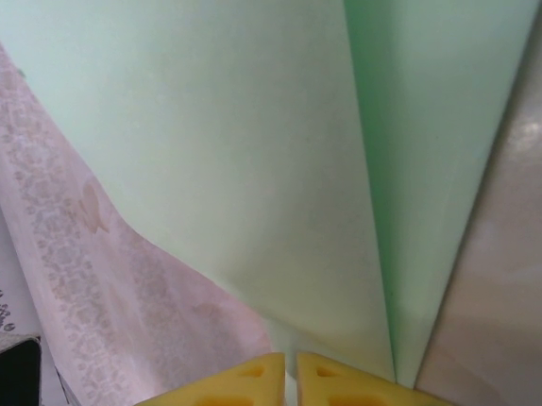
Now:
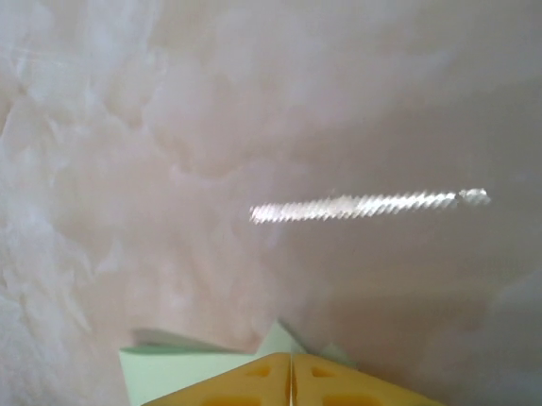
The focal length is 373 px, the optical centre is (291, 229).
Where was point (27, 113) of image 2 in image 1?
out of view
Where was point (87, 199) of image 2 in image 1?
out of view
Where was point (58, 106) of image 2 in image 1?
out of view
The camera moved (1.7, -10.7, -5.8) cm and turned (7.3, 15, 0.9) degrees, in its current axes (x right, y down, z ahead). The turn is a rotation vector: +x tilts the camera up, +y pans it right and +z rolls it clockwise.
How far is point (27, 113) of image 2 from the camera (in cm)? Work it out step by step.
Same point in image 1: out of view, so can't triangulate
Depth: about 14.0 cm
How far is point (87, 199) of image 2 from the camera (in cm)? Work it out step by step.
Same point in image 1: out of view, so can't triangulate
Depth: about 13.0 cm
